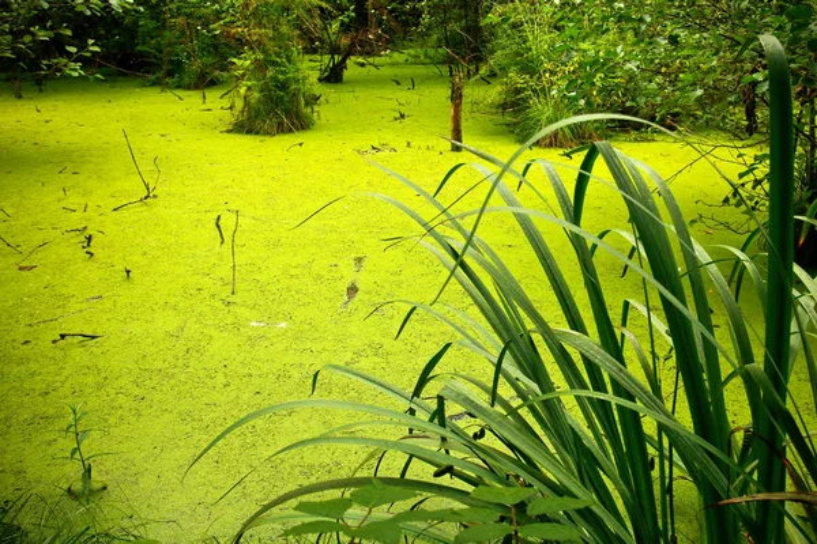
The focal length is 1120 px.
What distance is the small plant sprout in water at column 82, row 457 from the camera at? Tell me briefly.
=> It's about 3.58 m away.
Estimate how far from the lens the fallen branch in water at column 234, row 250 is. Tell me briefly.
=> 4.89 m.
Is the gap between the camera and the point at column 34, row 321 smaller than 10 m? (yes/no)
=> yes
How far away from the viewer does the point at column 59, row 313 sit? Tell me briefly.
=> The camera is 4.37 m from the point at column 59, row 313.
